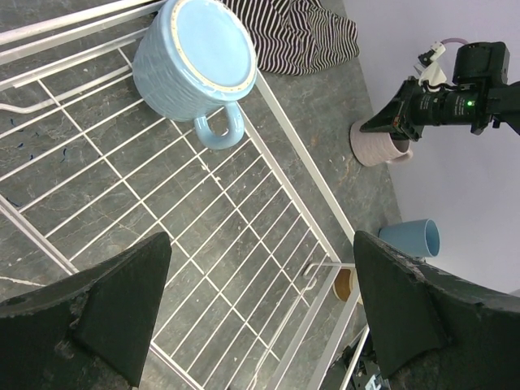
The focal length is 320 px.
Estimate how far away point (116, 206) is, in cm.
33.0
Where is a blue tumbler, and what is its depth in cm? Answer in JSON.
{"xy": [416, 237], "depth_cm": 61.9}
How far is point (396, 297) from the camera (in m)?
0.099
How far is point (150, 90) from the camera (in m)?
0.307
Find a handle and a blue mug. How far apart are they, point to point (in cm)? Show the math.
Handle: at (214, 141), depth ~ 33.4 cm
Blue mug: at (193, 65), depth ~ 26.5 cm
Gap across the image ~ 5.3 cm
Depth gap = 33.4 - 26.5 = 6.9 cm
Total distance = sqrt(gap across the image**2 + depth gap**2) = sqrt(5.3**2 + 6.9**2) = 8.7 cm
